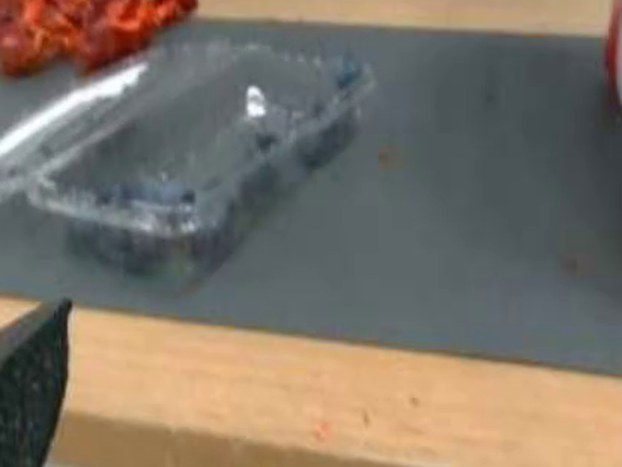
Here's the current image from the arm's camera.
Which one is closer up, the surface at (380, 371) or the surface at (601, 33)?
surface at (380, 371)
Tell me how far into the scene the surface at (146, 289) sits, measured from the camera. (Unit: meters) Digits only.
0.331
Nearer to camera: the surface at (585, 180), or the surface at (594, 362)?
surface at (594, 362)
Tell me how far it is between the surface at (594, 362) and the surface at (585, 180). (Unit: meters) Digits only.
0.147
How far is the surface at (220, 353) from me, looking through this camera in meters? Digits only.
0.295
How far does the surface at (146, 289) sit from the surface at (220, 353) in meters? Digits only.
0.055
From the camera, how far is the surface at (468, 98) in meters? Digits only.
0.516
